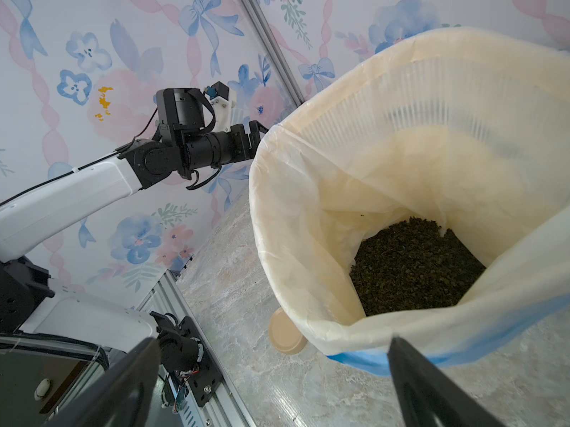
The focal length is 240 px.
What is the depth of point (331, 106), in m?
0.291
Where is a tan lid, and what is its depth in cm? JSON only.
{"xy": [286, 337], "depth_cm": 46.5}
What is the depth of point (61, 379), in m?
0.832
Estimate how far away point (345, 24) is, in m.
0.573
